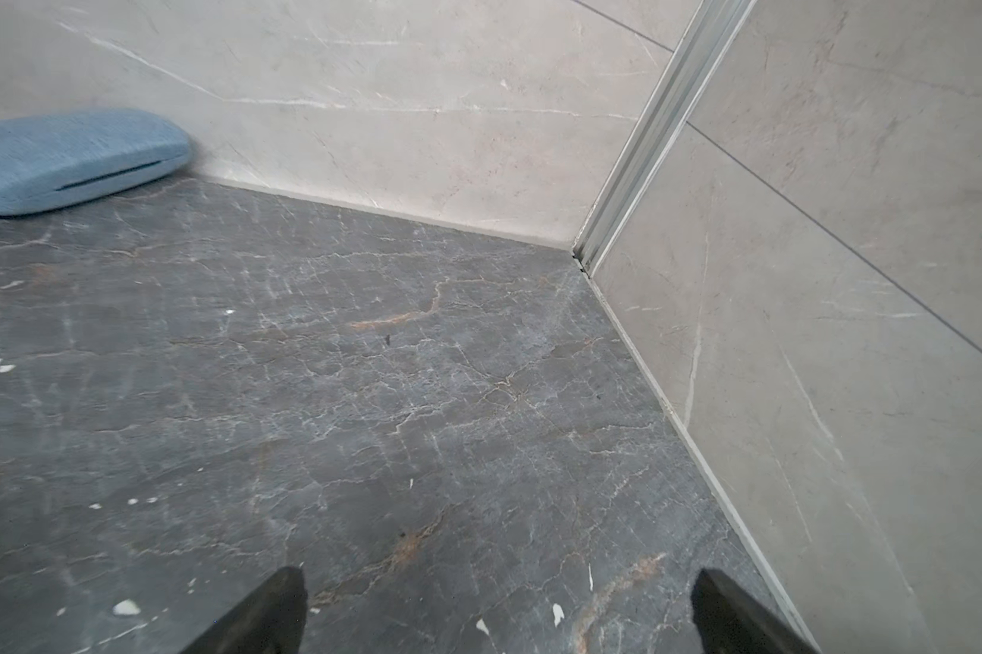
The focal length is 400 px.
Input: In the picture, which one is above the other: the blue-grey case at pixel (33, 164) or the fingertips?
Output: The blue-grey case at pixel (33, 164) appears above the fingertips in the picture.
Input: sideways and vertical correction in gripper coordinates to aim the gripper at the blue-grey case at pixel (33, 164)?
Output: It's 12.4 in left and 3.0 in up in the gripper's frame.
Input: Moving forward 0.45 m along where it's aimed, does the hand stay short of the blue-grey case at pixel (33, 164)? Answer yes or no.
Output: no
